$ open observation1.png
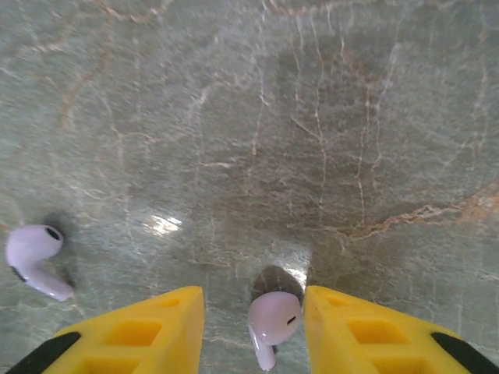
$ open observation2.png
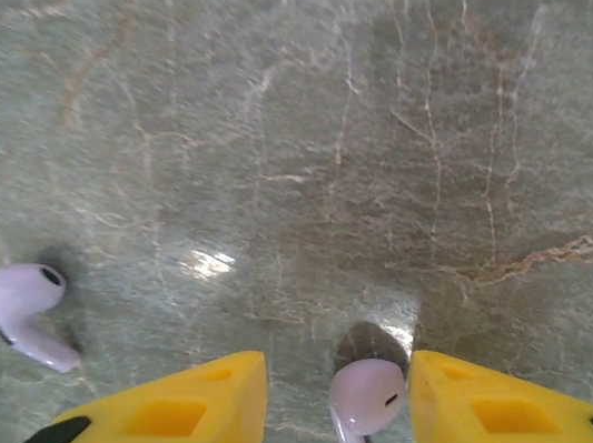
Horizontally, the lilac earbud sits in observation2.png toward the left.
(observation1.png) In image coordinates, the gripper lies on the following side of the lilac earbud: right.
